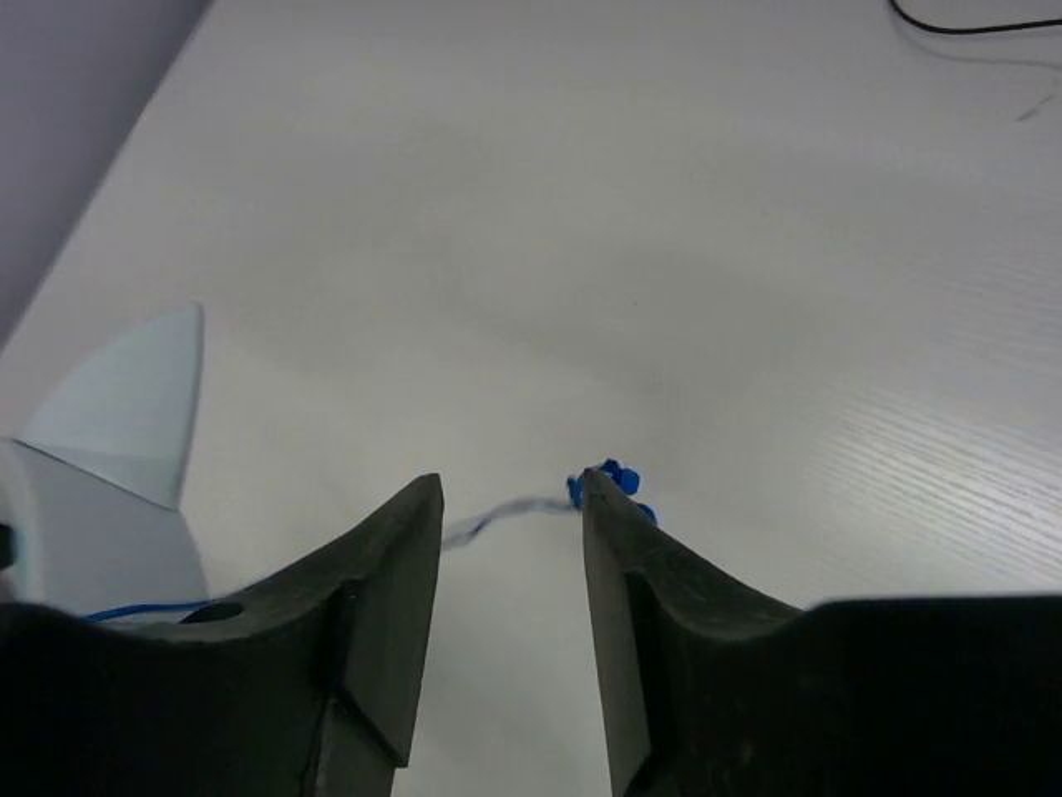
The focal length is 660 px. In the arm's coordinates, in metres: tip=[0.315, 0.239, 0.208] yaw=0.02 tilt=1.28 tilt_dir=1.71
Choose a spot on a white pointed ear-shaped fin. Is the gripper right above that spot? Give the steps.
White pointed ear-shaped fin: at (116, 419)
Going straight down, the gripper lands at: (672, 580)
Error right in the picture ≈ -0.064 m
Error up in the picture ≈ 0.009 m
Picture right, in the arm's axes = (cos(yaw), sin(yaw)) = (cos(0.02), sin(0.02)) = (1.000, 0.020)
Picture up, in the arm's axes = (-sin(yaw), cos(yaw)) = (-0.020, 1.000)
Move = error right × picture right + error up × picture up = -0.064 × (1.000, 0.020) + 0.009 × (-0.020, 1.000) = (-0.064, 0.008) m
Target = tip + move = (0.315, 0.239) + (-0.064, 0.008) = (0.251, 0.247) m
Length of the move = √((-0.064)² + 0.008²) = 0.064 m
Lined up (within 0.02 m)? 0.064 ≥ 0.02, so no
